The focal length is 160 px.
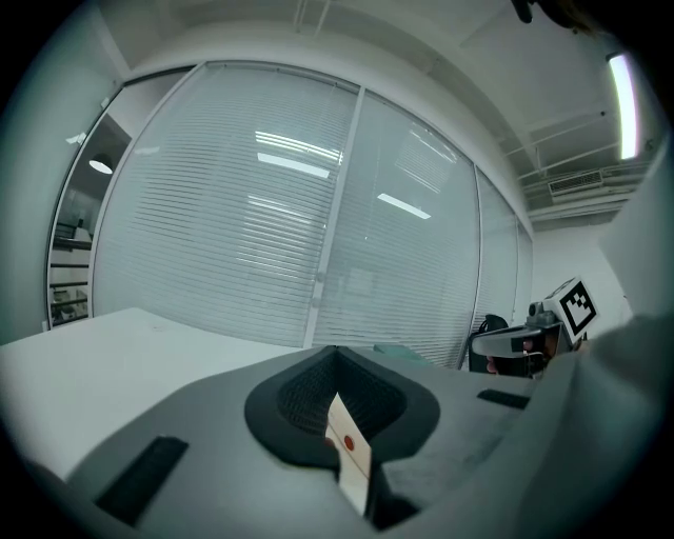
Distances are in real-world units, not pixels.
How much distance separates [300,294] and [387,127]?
1045 millimetres

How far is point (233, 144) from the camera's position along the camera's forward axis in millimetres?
502

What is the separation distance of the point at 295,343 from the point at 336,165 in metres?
0.77

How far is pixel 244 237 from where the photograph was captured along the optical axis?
20.72 inches

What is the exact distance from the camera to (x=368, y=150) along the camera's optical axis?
690 mm

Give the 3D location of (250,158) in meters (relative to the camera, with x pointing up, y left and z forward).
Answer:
(0.459, 0.360, 0.528)

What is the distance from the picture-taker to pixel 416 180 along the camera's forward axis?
0.78 metres

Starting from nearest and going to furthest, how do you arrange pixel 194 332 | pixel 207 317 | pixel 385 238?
pixel 194 332 → pixel 207 317 → pixel 385 238

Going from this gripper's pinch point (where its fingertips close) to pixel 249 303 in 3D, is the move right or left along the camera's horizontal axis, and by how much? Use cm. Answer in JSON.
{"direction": "left", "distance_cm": 32.7}

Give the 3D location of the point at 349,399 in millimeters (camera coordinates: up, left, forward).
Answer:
(-83, -7, 85)

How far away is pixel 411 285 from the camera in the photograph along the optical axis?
74.4 cm

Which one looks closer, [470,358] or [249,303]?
[249,303]

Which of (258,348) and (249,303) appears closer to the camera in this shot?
(258,348)

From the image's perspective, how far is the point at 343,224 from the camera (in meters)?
0.65

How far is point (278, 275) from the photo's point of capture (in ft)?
1.85

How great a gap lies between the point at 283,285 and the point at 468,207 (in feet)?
4.29

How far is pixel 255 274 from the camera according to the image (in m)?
0.54

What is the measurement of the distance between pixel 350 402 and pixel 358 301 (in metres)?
0.58

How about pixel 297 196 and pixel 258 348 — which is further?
pixel 297 196

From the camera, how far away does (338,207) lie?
0.61m

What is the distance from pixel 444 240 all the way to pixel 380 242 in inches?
18.09

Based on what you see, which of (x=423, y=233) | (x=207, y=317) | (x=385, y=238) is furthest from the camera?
(x=423, y=233)

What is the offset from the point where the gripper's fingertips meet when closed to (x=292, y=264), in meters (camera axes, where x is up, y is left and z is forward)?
(0.071, 0.177, 0.470)

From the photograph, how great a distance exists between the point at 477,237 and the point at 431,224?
0.54m

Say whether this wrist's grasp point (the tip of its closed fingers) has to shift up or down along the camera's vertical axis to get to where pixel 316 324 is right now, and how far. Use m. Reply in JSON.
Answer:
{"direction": "down", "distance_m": 0.162}

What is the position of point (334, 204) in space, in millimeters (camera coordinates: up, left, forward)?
(258, 13, 604)

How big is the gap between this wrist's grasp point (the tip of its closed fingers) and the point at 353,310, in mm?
553
